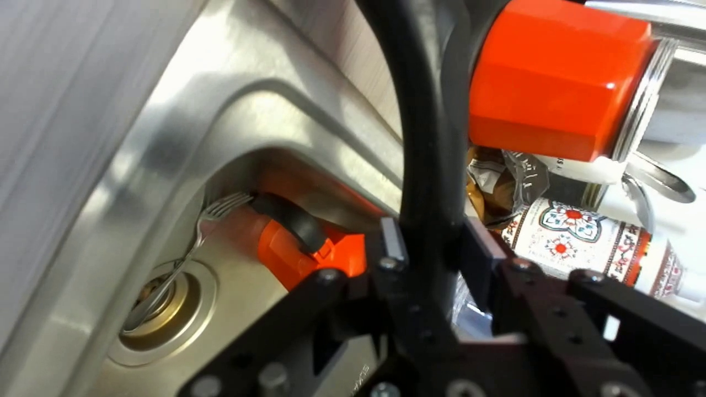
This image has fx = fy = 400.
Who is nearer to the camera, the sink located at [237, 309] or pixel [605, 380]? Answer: pixel [605, 380]
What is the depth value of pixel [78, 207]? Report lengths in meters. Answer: around 0.122 meters
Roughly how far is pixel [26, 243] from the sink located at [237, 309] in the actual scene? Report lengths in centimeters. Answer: around 38.6 centimeters
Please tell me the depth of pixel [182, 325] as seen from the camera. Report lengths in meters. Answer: around 0.436 meters
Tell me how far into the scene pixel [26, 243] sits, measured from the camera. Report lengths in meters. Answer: around 0.114 meters
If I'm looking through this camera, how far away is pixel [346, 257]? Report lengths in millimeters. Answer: around 424 millimeters
